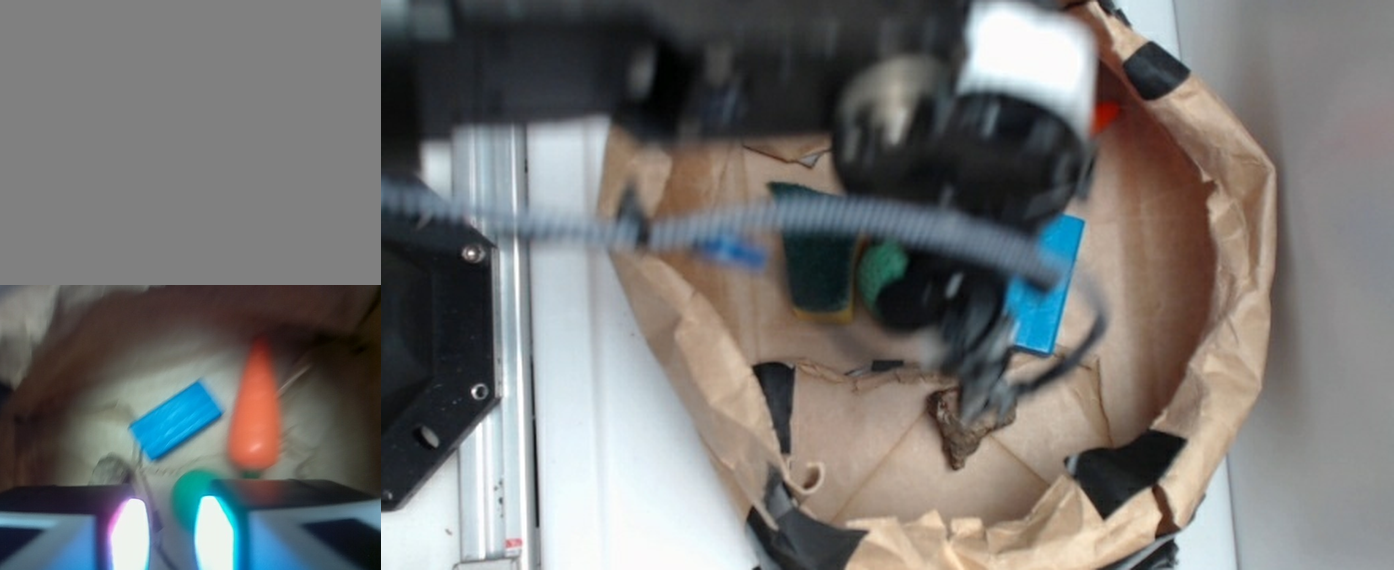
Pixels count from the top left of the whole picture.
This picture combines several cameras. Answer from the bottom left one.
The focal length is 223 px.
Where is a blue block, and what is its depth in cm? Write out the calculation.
Location: (176, 419)
Edge pixels: (139, 445), (212, 397)
Span in the image = sqrt((212 - 139)**2 + (445 - 397)**2) = 87 px
Real span ~ 6.0 cm
Depth = focal length * real span / span in the image = 223 * 6.0 / 87 = 15.4 cm
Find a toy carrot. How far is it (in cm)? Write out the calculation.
Location: (256, 407)
Edge pixels: (235, 404), (280, 406)
Span in the image = sqrt((280 - 235)**2 + (406 - 404)**2) = 45 px
Real span ~ 2.9 cm
Depth = focal length * real span / span in the image = 223 * 2.9 / 45 = 14.4 cm
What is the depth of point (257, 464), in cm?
13.0
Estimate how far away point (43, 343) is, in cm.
9.7
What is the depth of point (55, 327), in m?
0.096
